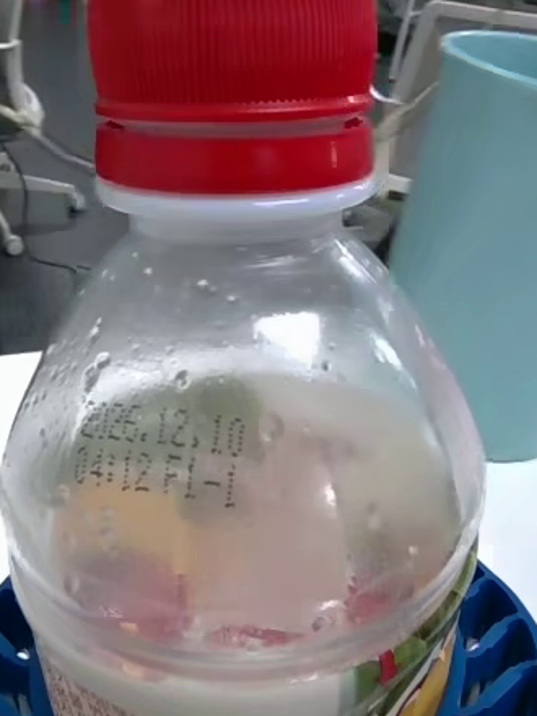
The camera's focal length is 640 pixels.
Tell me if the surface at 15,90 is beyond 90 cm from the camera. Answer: yes
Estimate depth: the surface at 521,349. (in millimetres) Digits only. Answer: 354
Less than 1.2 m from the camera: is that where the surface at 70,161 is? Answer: no
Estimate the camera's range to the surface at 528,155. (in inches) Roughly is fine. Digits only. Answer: 12
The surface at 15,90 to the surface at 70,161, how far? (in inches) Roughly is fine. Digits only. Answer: 39
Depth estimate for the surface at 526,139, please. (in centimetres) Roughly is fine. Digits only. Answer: 29
